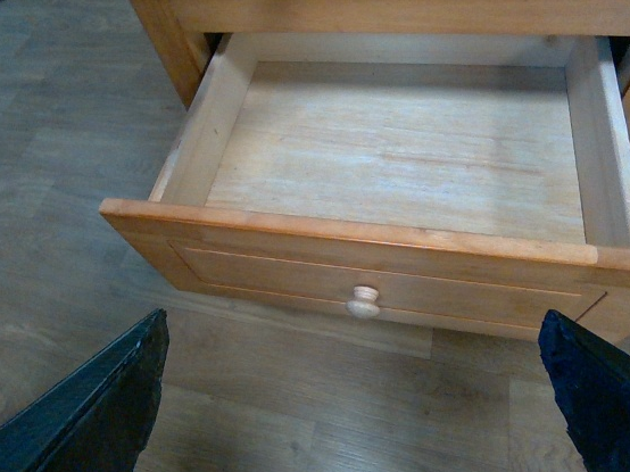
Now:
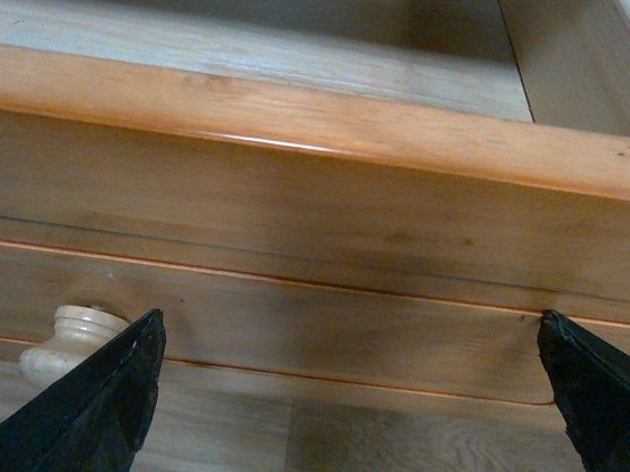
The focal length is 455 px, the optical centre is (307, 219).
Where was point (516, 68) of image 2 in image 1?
[571, 92]
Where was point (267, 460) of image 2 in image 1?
[422, 342]
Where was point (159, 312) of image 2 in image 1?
on the gripper
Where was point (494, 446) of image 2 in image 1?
hidden
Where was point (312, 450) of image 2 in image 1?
[451, 338]
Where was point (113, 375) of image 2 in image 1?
on the gripper
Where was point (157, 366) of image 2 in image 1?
on the gripper
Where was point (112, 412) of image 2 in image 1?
on the gripper
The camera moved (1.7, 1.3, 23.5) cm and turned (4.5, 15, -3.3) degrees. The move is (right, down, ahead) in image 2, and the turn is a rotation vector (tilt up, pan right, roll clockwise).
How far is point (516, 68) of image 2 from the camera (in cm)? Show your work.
Same point in image 1: (571, 92)
Lens distortion: small
Corrected for the turn = (571, 92) rotated by (-4.5, -15, 3.3) degrees = (432, 151)
Parallax in x = 432 − 516 = -84 px
Pixels from centre = 432 − 307 = 125 px
Depth = (focal length × move right − pixels from centre × move ahead) ÷ parallax = (455 × 1.7 − 125 × 23.5) ÷ (-84) = (773.5 − 2937.5) ÷ (-84) = -2164 ÷ (-84) = 25.8 cm
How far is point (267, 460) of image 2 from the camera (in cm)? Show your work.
Same point in image 1: (422, 342)
Lens distortion: small
Corrected for the turn = (422, 342) rotated by (-4.5, -15, 3.3) degrees = (294, 380)
Parallax in y = 380 − 460 = -80 px
Pixels from centre = 380 − 219 = 161 px
Depth = (focal length × move down − pixels from centre × move ahead) ÷ parallax = (455 × 1.3 − 161 × 23.5) ÷ (-80) = (591.5 − 3783.5) ÷ (-80) = -3192 ÷ (-80) = 39.9 cm
